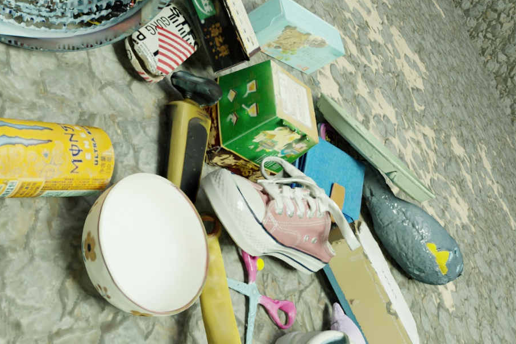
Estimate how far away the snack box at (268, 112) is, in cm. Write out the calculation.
Edges: (259, 62), (259, 177)
Real size across the line of sight ≈ 13.4 cm
Size in pixels = 177 − 62 = 115 px
Focal length ≈ 520 px
Depth = focal length × real size / size in pixels = 520 × 13.4 / 115 = 60.6 cm
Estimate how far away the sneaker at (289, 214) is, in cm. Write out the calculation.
Edges: (261, 160), (324, 266)
Real size across the line of sight ≈ 13.0 cm
Size in pixels = √((324 − 261)² + (266 − 160)²) = 123 px
Depth = focal length × real size / size in pixels = 520 × 13.0 / 123 = 55.0 cm
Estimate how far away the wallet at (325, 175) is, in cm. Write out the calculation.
Edges: (300, 156), (358, 218)
Real size across the line of sight ≈ 11.7 cm
Size in pixels = √((358 − 300)² + (218 − 156)²) = 85 px
Depth = focal length × real size / size in pixels = 520 × 11.7 / 85 = 71.6 cm
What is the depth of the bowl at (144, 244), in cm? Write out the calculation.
Edges: (145, 173), (145, 316)
Real size across the line of sight ≈ 11.8 cm
Size in pixels = 316 − 173 = 143 px
Depth = focal length × real size / size in pixels = 520 × 11.8 / 143 = 42.9 cm
